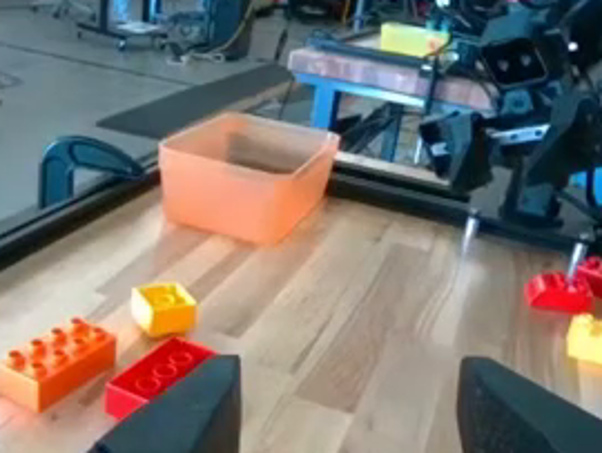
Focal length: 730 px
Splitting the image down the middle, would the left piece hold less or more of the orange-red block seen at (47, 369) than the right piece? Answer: More
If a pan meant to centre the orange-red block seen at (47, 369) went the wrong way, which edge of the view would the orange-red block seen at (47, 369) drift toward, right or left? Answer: Left
